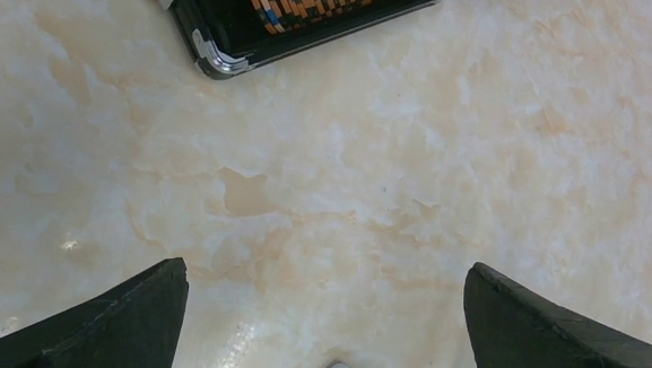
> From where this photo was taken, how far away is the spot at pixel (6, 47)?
24.3cm.
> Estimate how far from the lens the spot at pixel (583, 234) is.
47.8cm.
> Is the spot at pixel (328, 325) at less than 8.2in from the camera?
Nope.
